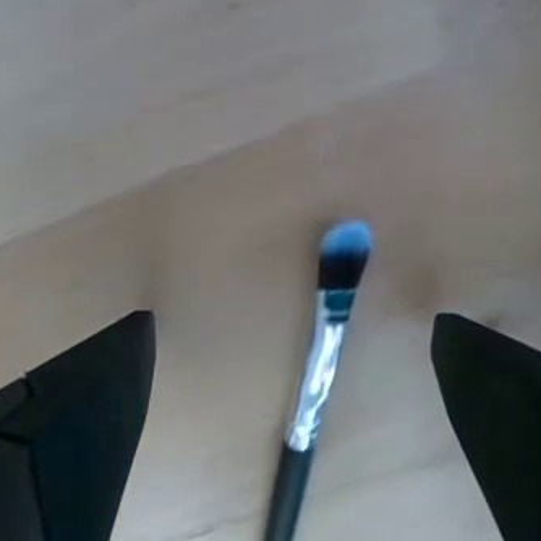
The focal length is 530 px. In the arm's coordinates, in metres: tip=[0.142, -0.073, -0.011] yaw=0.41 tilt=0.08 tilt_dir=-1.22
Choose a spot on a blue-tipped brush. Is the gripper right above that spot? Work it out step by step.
Blue-tipped brush: pixel (319, 362)
Going straight down, the gripper lands at: (298, 317)
Gap right in the picture ≈ 0.005 m
Gap up in the picture ≈ -0.011 m
Picture right, in the arm's axes = (cos(yaw), sin(yaw)) = (cos(0.41), sin(0.41)) = (0.917, 0.399)
Picture up, in the arm's axes = (-sin(yaw), cos(yaw)) = (-0.399, 0.917)
Move = gap right * picture right + gap up * picture up = 0.005 * (0.917, 0.399) + (-0.011) * (-0.399, 0.917) = (0.009, -0.008) m
New position = tip + move = (0.142, -0.073) + (0.009, -0.008) = (0.151, -0.081) m
Length of the move = sqrt(0.009^2 + (-0.008)^2) = 0.012 m
Lined up (within 0.02 m)? 0.012 < 0.02, so yes
